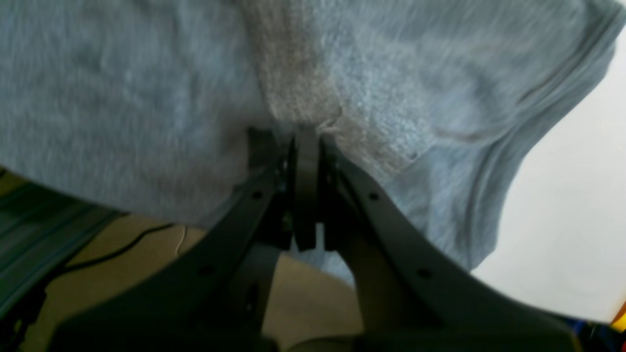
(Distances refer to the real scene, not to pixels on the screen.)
Next, the distance between the spot at <187, 94> and the spot at <240, 104>. Answer: Approx. 0.032m
Camera-to-spot at <225, 100> range? Answer: Approx. 0.165m
Tell me which of the spot at <187, 94> and the spot at <491, 206> is more distant from the lens. Answer: The spot at <491, 206>
Camera-to-spot at <240, 104> range? Answer: Approx. 0.166m
i need the depth for the spot at <237, 173> Answer: Approx. 0.182m
